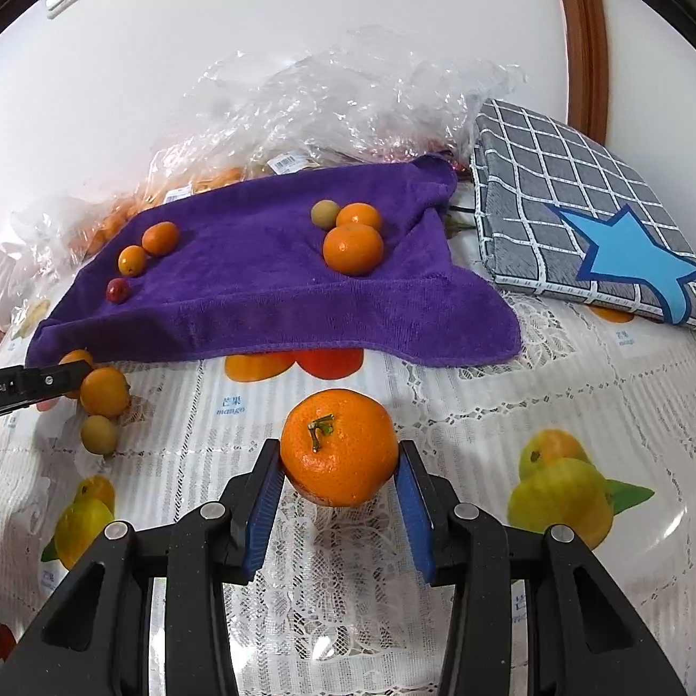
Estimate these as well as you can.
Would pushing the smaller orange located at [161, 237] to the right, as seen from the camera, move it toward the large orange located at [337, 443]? Yes
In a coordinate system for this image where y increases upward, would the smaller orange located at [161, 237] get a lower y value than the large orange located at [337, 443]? No
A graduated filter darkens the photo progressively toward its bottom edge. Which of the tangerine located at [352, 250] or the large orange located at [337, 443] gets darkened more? The large orange
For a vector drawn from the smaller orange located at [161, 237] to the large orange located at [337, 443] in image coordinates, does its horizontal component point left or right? Right
